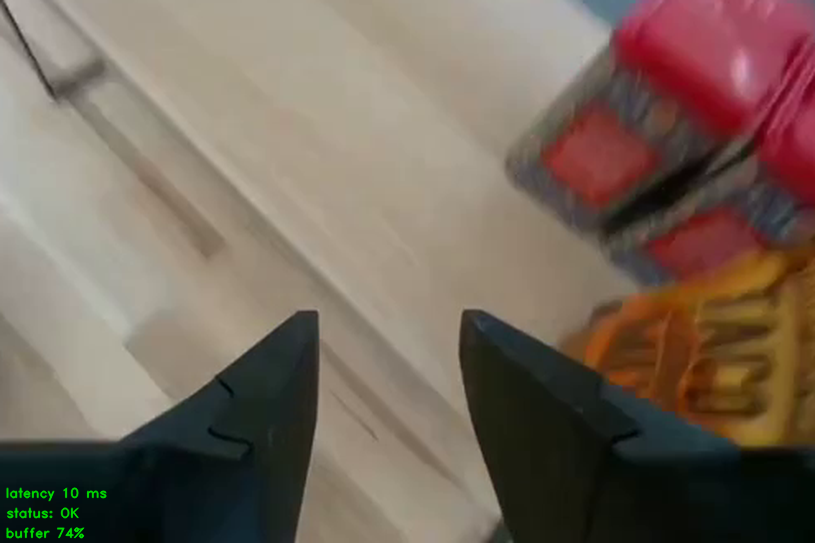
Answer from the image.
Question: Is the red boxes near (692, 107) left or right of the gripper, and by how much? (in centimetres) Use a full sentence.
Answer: The left-right offset of the red boxes near (692, 107) with respect to the end effector is 8.7 cm right.

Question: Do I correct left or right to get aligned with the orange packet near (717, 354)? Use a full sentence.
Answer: The lateral correction needed for the orange packet near (717, 354) is to the right.

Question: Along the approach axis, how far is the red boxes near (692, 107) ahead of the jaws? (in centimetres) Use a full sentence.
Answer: In the gripper's forward direction, the gap from the tips to the red boxes near (692, 107) measures 5.8 cm.

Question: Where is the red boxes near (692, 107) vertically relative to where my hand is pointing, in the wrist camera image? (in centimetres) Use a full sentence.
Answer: On the wrist cam picture, the red boxes near (692, 107) are away from where the fingers aim, vertically, by 3.9 cm up.

